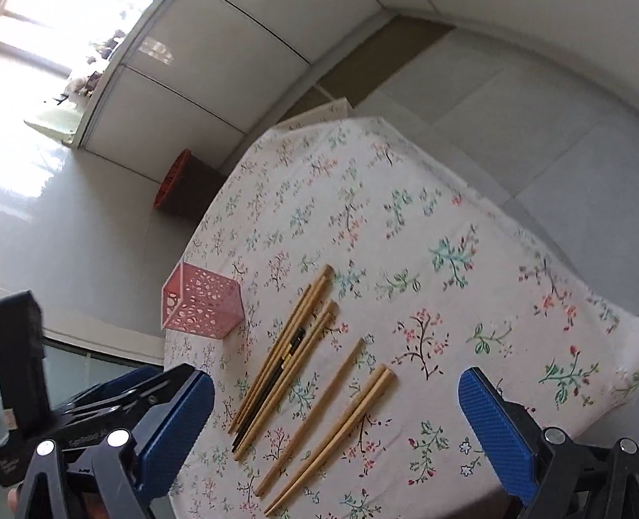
Question: So how far away from us is the floral tablecloth at (440, 220) in this picture (centimeters)? Reply in plain English.
Answer: The camera sees the floral tablecloth at (440, 220) at a depth of 25.1 cm.

Question: Guess how far the point at (191, 434) is from the lens. In centimeters, please. Reply in plain English.
Answer: The point at (191, 434) has a depth from the camera of 7.9 cm.

Question: What depth would a depth sensor at the camera report for the single stick at (313, 415) (centimeters)? Reply in plain English.
Answer: The depth of the single stick at (313, 415) is 26.9 cm.

Question: Find the real distance, not the image one, between the point at (191, 434) and the floral tablecloth at (440, 220). In centimeters, please. Reply in plain English.
Answer: The point at (191, 434) and the floral tablecloth at (440, 220) are 24.4 cm apart.

Question: At what distance from the camera does the point at (582, 161) appear (centimeters)? Reply in plain English.
Answer: The point at (582, 161) is at a depth of 36.8 cm.

Question: how far apart the single stick at (313, 415) and the point at (582, 161)
In centimeters, please. Reply in plain English.
Answer: A straight line from the single stick at (313, 415) to the point at (582, 161) would be 58.7 cm long.

